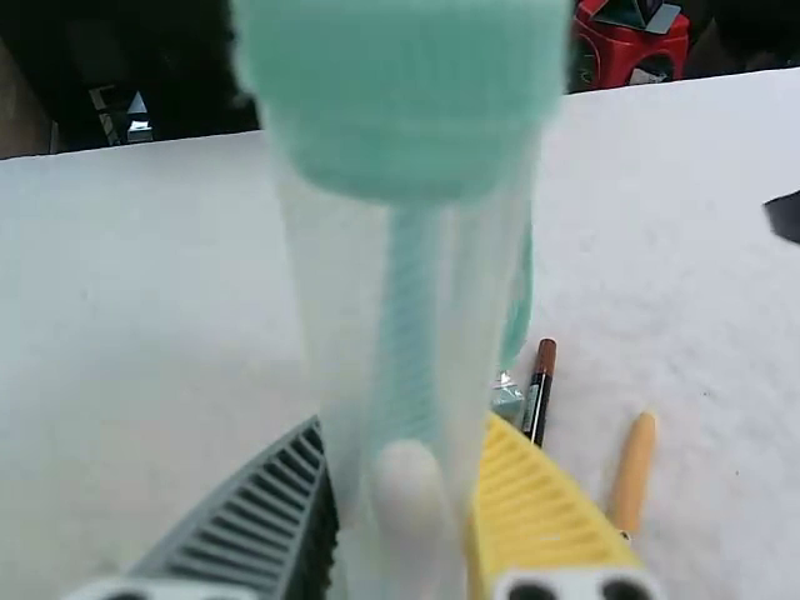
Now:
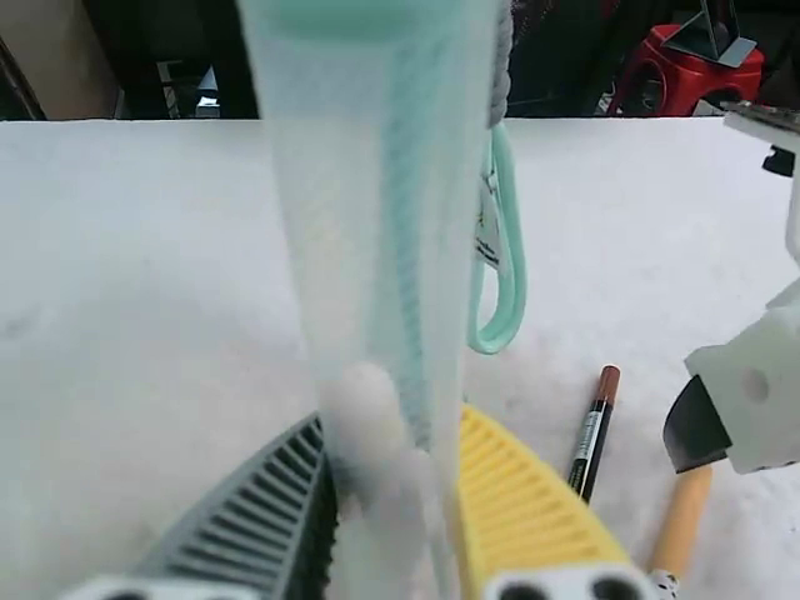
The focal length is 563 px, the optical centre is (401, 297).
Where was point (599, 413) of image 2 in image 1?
[539, 386]
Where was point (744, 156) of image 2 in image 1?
[667, 121]
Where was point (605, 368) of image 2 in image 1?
[542, 341]
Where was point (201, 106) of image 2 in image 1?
[133, 131]
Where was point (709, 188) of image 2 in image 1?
[635, 155]
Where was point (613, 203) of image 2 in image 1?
[544, 181]
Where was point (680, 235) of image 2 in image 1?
[610, 205]
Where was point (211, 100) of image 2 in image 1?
[143, 123]
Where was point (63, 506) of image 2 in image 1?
[19, 552]
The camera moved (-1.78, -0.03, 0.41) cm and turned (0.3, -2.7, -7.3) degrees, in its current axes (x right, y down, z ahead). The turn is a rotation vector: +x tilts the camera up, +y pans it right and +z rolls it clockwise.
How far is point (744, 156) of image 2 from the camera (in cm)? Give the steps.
In image 1: (667, 121)
Lens distortion: small
With the camera's turn undone = (667, 121) rotated by (-0.3, 2.7, 7.3) degrees = (720, 158)
Disparity in x = 720 - 744 = -24 px
Pixels from centre = 720 - 401 = 319 px
Depth = (focal length · move right - pixels from centre · move ahead) / disparity = (563 · (-1.78) - 319 · 0.41) / (-24) = (-1002.14 - 130.79) / (-24) = -1132.93 / (-24) = 47.2 cm
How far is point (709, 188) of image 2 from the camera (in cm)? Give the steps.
In image 1: (635, 155)
Lens distortion: small
With the camera's turn undone = (635, 155) rotated by (-0.3, 2.7, 7.3) degrees = (683, 188)
Disparity in x = 683 - 709 = -26 px
Pixels from centre = 683 - 401 = 282 px
Depth = (focal length · move right - pixels from centre · move ahead) / disparity = (563 · (-1.78) - 282 · 0.41) / (-26) = (-1002.14 - 115.62) / (-26) = -1117.76 / (-26) = 43.0 cm
